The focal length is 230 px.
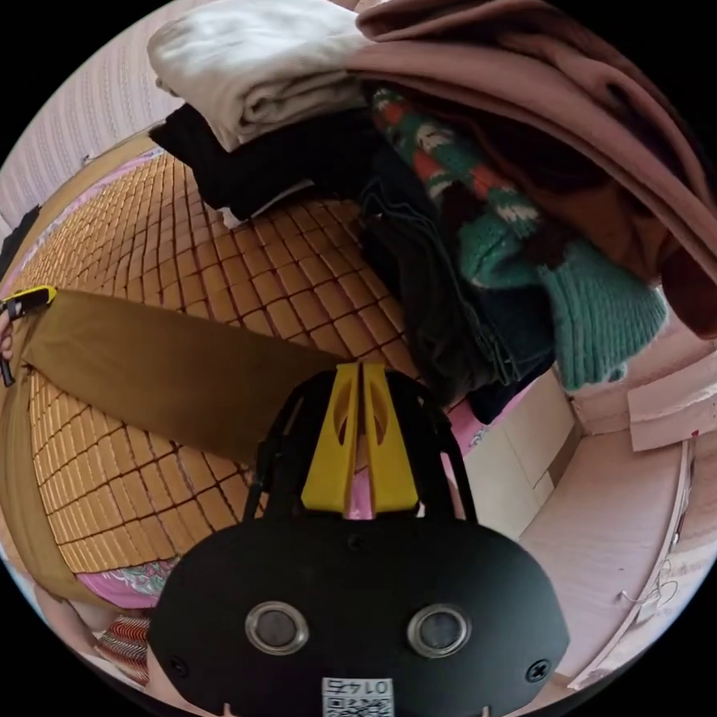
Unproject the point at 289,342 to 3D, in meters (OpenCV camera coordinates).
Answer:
(-0.057, -0.013, 0.179)

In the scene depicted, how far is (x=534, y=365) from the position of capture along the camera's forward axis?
0.462 feet

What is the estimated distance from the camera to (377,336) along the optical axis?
203mm

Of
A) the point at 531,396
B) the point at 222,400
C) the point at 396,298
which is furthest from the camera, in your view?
the point at 531,396

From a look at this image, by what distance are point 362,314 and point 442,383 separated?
3.77 inches

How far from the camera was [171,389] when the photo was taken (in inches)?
5.79

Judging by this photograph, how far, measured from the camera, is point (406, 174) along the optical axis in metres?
0.141

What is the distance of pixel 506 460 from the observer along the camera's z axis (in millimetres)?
745

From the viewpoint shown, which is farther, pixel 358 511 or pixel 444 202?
pixel 358 511

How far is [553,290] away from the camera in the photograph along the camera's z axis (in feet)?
0.283

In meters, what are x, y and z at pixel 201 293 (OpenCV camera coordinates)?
(-0.158, -0.066, 0.190)

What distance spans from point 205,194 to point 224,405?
0.763 ft

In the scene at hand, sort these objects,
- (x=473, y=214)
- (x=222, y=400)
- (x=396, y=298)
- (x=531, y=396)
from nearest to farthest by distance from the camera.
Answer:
(x=473, y=214), (x=222, y=400), (x=396, y=298), (x=531, y=396)

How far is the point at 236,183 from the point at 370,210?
0.148 m

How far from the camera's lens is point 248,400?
0.522 ft

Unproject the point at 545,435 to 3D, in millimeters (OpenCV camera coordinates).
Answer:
(881, 360, 803)

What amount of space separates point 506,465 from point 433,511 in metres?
0.978

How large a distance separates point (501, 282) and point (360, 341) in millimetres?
123

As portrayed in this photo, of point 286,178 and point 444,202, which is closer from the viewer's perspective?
point 444,202

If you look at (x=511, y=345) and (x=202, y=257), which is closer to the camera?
(x=511, y=345)

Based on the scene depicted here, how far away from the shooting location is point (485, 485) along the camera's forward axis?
0.705 meters

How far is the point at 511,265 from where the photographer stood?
100 millimetres

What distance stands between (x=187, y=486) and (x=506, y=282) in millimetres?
268
